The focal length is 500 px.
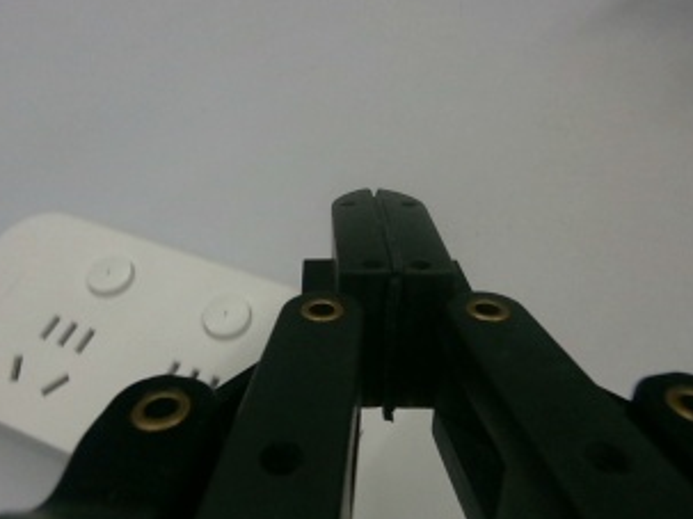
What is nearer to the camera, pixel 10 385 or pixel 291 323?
pixel 291 323

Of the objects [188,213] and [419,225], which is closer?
[419,225]

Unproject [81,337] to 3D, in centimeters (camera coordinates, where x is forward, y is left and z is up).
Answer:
(14.4, 7.8, -2.3)

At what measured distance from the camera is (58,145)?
0.237 metres

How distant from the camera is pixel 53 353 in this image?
141mm

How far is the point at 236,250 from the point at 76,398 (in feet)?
0.277

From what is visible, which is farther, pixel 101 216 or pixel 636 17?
pixel 636 17

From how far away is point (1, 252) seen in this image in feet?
0.528

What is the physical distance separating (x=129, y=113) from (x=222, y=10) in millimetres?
112

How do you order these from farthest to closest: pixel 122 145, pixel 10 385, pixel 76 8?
pixel 76 8 > pixel 122 145 > pixel 10 385

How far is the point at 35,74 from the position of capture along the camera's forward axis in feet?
0.892

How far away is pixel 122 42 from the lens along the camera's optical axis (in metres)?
0.292

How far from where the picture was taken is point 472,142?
0.242 meters

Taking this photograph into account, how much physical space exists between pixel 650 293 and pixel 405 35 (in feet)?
0.663

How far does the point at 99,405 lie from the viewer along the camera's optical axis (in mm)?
133

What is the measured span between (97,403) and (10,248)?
6.9 cm

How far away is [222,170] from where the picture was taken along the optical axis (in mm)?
228

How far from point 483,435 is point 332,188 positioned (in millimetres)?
169

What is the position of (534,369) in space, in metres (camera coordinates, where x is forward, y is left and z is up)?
(0.062, -0.023, -0.014)

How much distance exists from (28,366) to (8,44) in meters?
0.247

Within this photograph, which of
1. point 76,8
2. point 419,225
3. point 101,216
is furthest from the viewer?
point 76,8

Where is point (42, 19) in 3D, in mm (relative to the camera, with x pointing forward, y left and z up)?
(308, 194, 153)

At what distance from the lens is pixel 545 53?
0.953 feet
